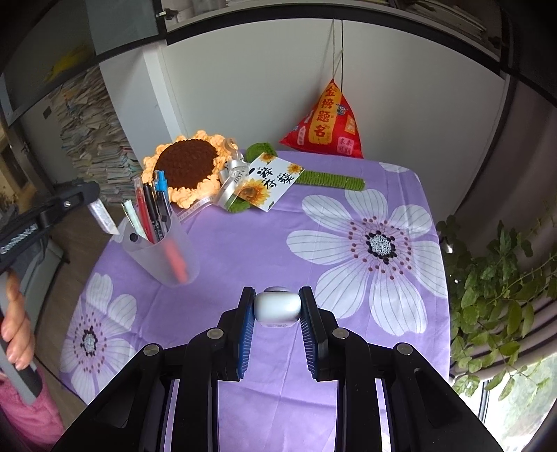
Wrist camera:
1. Which of these two is further from the camera: point (300,402), point (158,100)?
point (158,100)
2. Give me the range from the camera to point (353,335).
about 3.0 inches
3. Depth to point (330,225), please.
about 12.3 inches
4. What depth does the camera see point (155,285) at?
about 10.8 inches
5. Which sits further from the lens, point (213,222) or point (229,62)?
point (229,62)
6. How far does point (155,285) sit from point (300,402)?
about 9.8 inches
